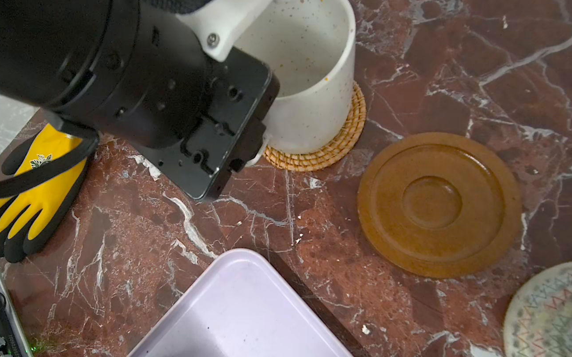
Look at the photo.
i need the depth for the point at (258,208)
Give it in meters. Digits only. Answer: 0.287
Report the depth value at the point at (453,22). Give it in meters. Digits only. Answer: 0.314
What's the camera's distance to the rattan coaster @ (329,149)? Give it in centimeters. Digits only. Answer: 28.7
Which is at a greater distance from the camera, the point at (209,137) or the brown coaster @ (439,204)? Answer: brown coaster @ (439,204)
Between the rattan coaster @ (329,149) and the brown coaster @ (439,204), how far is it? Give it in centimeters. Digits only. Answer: 9.7
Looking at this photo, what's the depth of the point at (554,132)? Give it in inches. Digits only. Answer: 10.5
